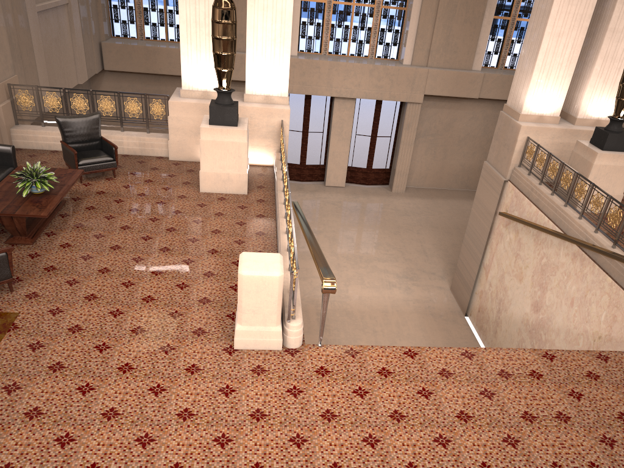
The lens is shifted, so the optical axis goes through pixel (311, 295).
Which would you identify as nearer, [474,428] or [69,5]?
[474,428]

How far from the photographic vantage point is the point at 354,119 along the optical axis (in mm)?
16044

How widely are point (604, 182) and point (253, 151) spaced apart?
18.5 ft

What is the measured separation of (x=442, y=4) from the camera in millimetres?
14332

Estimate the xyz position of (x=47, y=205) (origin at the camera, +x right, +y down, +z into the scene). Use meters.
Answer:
(-3.02, -1.03, 6.15)

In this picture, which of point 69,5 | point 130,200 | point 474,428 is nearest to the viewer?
point 474,428

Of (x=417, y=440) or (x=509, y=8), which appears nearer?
(x=417, y=440)

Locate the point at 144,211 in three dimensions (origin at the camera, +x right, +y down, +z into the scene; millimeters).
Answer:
(-2262, -1143, 7261)

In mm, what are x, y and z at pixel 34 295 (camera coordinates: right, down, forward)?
(-2784, 2, 5385)

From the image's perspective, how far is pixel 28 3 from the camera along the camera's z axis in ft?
32.2

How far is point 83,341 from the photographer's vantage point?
191 inches

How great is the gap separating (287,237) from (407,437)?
113 inches

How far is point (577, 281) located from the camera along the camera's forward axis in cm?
748

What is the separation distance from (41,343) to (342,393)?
8.89ft

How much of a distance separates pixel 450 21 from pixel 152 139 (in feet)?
32.1

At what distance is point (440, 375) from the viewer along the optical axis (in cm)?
489

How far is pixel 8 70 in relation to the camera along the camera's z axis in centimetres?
878

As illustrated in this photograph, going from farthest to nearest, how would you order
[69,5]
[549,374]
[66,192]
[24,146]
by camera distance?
[69,5]
[24,146]
[66,192]
[549,374]

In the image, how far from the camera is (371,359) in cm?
500

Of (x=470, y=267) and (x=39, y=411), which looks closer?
(x=39, y=411)

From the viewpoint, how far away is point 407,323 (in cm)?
1081

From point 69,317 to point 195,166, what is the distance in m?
4.40

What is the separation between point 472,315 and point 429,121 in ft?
25.6
